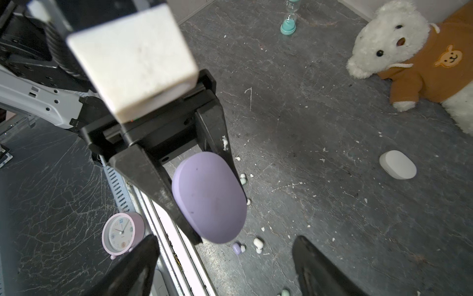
The correct sideways move for the gripper to line up with the white case seen at (x=398, y=164) is to the right.
In terms of distance from the viewer, the white case seen at (x=398, y=164) is, compared with the lilac oval charging case seen at (x=208, y=197), farther.
The white case seen at (x=398, y=164) sits, compared with the lilac oval charging case seen at (x=208, y=197), to the right in the photo.
